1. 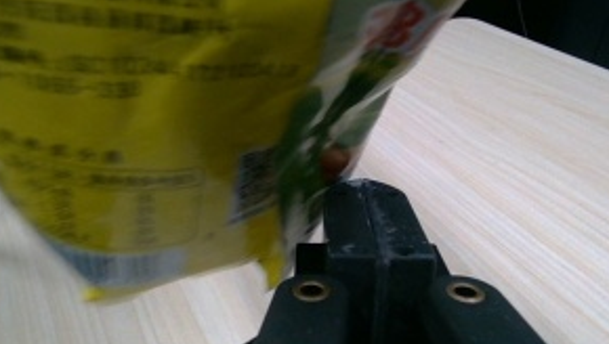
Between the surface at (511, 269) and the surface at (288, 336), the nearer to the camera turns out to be the surface at (288, 336).
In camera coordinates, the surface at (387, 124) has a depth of 41 centimeters.
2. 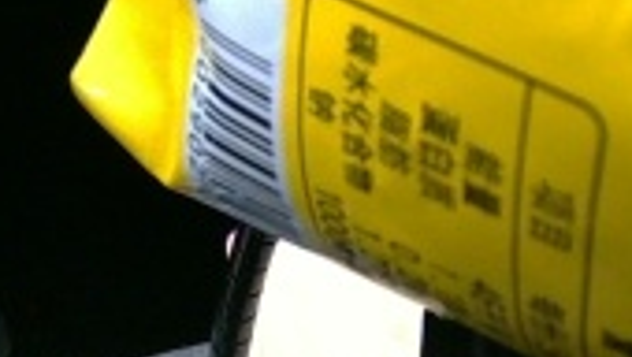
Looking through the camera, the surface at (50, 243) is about 110 centimeters away.
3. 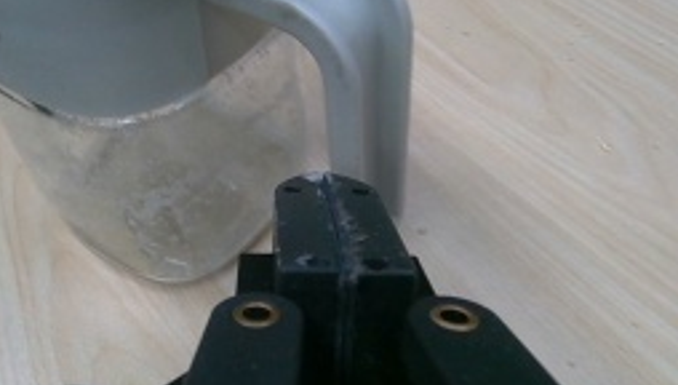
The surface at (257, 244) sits 18 centimeters from the camera.
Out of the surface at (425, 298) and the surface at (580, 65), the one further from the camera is the surface at (580, 65).
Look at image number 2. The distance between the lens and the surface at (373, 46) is 6 centimeters.
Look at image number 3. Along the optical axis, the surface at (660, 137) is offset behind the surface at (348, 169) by 11 centimeters.
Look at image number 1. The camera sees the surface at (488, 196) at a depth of 33 centimeters.
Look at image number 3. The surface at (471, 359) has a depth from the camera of 7 centimeters.
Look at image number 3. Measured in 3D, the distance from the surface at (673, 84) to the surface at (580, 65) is 3 centimeters.
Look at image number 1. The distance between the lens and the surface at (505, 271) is 27 centimeters.
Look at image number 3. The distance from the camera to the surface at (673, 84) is 23 centimeters.
